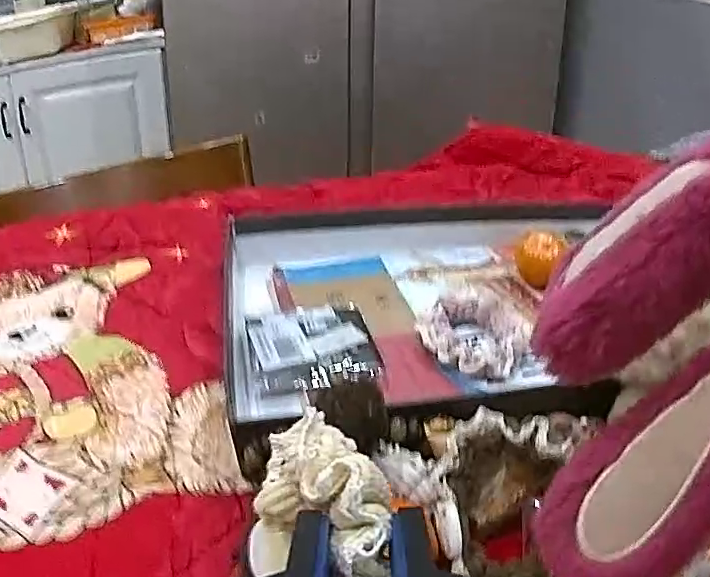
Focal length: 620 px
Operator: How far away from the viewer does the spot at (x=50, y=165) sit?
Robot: 1606 mm
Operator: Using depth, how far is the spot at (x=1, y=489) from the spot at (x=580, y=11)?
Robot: 1485 mm
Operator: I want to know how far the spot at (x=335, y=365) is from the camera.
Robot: 327 mm
